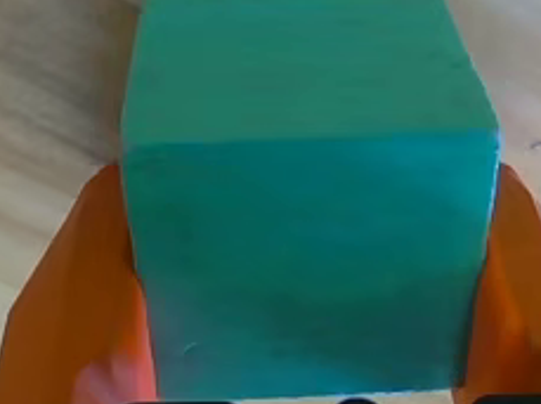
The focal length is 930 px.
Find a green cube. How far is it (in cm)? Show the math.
Position in the image: (301, 178)
Edges: (124, 195), (497, 180)
Apparent span = √((497 - 124)² + (195 - 180)²) = 373 px
Actual span ≈ 4.1 cm
Depth = focal length × actual span / apparent span = 930 × 4.1 / 373 = 10.2 cm
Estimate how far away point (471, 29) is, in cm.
13.6
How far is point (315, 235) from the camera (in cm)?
10.6
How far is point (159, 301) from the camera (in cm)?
11.1
